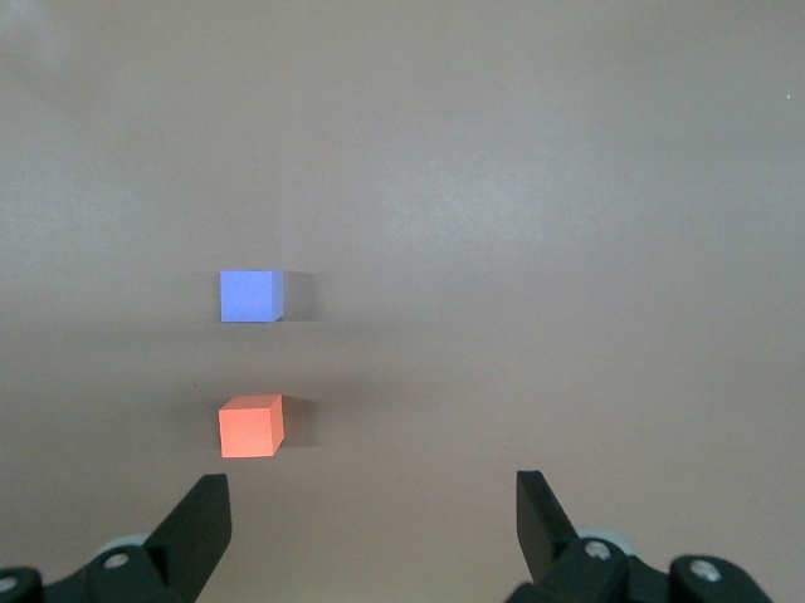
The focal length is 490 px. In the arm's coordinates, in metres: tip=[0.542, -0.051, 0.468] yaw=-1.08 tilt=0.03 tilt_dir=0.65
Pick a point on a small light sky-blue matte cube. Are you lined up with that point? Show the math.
Small light sky-blue matte cube: at (249, 292)
Where the gripper would land: (395, 317)
Gap right in the picture ≈ -0.167 m
Gap up in the picture ≈ 0.038 m
Picture right, in the arm's axes = (cos(yaw), sin(yaw)) = (cos(-1.08), sin(-1.08)) = (0.471, -0.882)
Picture up, in the arm's axes = (-sin(yaw), cos(yaw)) = (0.882, 0.471)
Move = gap right × picture right + gap up × picture up = -0.167 × (0.471, -0.882) + 0.038 × (0.882, 0.471) = (-0.045, 0.165) m
Target = tip + move = (0.542, -0.051) + (-0.045, 0.165) = (0.497, 0.114) m
Length of the move = √((-0.045)² + 0.165²) = 0.171 m
Lined up (within 0.02 m)? 0.171 ≥ 0.02, so no
